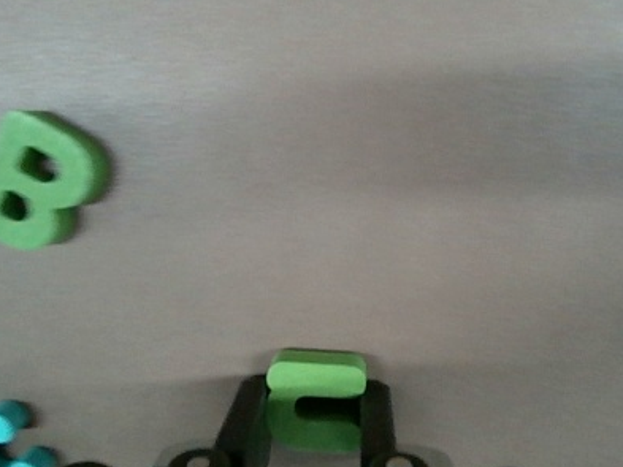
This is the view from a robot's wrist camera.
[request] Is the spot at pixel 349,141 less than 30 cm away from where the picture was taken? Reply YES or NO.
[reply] YES.
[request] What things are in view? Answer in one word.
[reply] Characters
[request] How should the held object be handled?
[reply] Grip it gently by its sides.
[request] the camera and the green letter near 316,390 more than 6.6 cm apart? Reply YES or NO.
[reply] YES.
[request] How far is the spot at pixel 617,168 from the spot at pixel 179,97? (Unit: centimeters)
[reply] 10.7 cm.
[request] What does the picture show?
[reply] A black gripper holds a green character-shaped piece over a plain greyish surface, with a green B to the left and something teal in the lower left corner.
